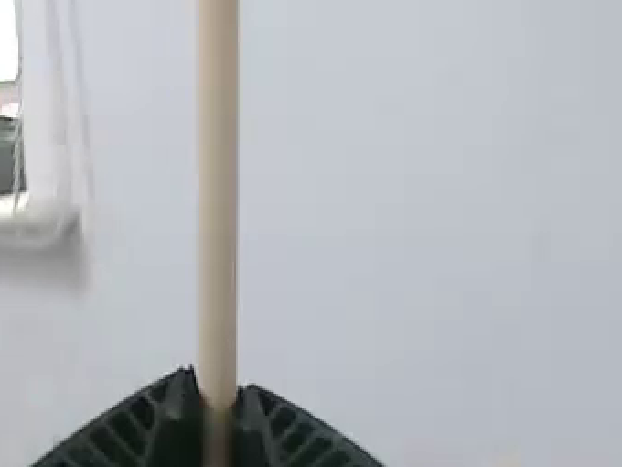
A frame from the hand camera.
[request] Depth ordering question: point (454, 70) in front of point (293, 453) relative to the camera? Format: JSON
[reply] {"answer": false}
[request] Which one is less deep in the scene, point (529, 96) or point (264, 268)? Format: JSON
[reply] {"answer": "point (529, 96)"}
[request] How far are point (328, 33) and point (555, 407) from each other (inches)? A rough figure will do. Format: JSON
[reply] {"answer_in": 10}
